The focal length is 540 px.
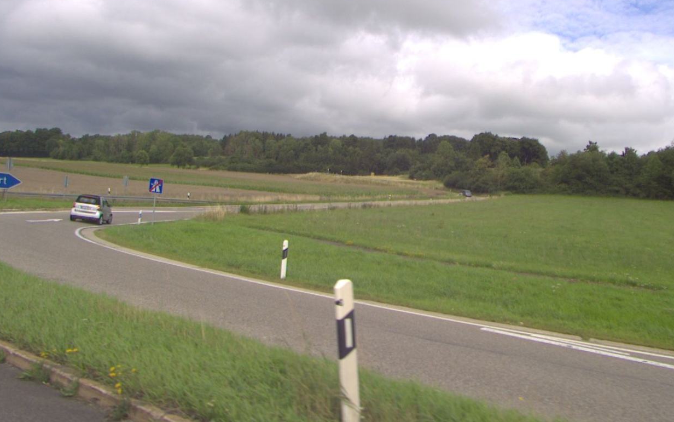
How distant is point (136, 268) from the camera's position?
1337 cm

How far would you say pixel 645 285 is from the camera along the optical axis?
15.3 meters

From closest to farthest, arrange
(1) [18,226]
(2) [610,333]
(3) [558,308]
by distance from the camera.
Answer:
(2) [610,333]
(3) [558,308]
(1) [18,226]

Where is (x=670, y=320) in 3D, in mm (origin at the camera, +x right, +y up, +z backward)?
(7515, -2357, -11463)

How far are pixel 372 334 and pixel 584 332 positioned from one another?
195 inches

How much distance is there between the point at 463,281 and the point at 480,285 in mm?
737

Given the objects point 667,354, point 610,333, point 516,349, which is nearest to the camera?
point 516,349

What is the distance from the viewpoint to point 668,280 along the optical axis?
1840cm

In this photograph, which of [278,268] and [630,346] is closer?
[630,346]

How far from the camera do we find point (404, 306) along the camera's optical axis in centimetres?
1171

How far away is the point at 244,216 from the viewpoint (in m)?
41.6

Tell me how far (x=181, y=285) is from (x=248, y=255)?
8.49 metres

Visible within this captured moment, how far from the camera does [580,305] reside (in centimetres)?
1270

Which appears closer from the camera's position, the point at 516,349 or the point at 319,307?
the point at 516,349

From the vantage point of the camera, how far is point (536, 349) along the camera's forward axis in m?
8.22

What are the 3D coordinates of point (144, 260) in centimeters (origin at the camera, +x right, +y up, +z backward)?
(-535, -134, -1554)

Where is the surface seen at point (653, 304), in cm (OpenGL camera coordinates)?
(826, -234, -1334)

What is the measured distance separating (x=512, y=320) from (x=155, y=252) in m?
11.9

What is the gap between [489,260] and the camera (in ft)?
68.2

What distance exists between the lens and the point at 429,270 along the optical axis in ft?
56.0

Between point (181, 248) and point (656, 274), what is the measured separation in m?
18.2

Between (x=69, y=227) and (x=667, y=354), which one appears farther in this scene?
(x=69, y=227)

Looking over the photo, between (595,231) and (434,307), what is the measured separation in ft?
131
